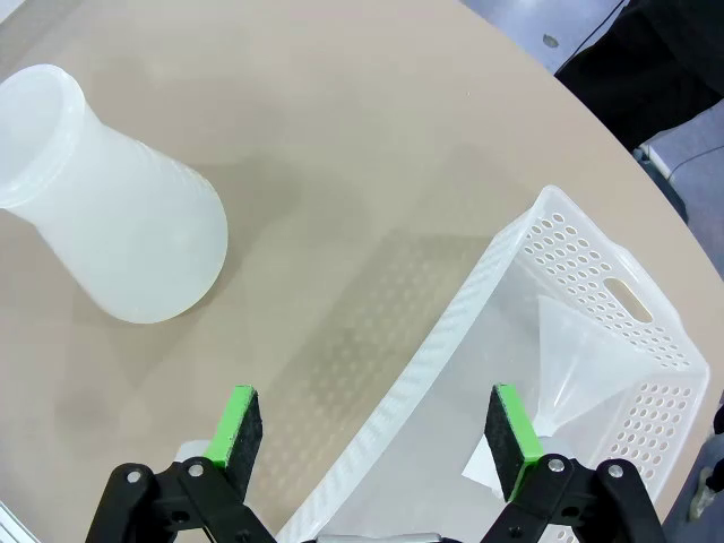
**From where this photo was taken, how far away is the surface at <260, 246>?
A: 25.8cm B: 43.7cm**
A: 25.8cm

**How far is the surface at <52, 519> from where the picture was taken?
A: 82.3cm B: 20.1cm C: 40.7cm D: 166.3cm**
B: 20.1cm

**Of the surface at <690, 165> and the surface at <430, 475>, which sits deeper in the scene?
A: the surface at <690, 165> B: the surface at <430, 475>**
A: the surface at <690, 165>

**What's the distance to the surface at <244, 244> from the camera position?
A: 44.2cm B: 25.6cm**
B: 25.6cm

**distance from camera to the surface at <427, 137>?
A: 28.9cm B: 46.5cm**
A: 28.9cm

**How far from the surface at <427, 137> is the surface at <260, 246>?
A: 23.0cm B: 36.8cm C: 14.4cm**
C: 14.4cm

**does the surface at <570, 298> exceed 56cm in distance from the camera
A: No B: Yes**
A: No

